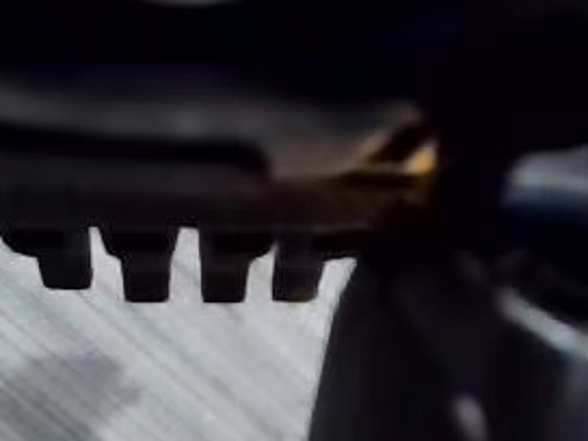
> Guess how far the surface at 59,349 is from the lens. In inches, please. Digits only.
23.6
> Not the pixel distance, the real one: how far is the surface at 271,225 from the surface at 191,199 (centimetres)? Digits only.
1.1
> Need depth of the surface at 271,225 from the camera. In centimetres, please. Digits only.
7.5
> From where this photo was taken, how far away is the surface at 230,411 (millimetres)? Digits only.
689
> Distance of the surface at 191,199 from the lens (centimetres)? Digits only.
6.9
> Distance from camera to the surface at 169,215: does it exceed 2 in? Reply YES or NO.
YES
